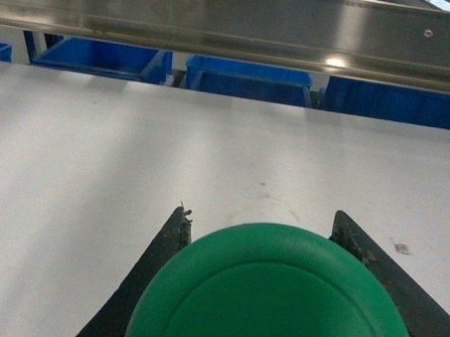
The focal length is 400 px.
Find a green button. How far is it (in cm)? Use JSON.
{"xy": [269, 296], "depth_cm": 6.1}
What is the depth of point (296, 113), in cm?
57.3
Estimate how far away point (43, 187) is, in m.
0.422
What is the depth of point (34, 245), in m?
0.365
